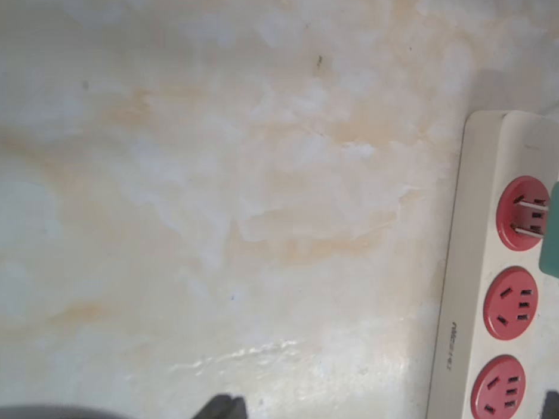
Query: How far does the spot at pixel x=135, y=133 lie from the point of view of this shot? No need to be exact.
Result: 17 cm
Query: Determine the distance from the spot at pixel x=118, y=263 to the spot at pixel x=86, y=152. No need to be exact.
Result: 4 cm
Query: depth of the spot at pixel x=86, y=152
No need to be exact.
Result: 16 cm
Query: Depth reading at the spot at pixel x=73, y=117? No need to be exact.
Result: 16 cm
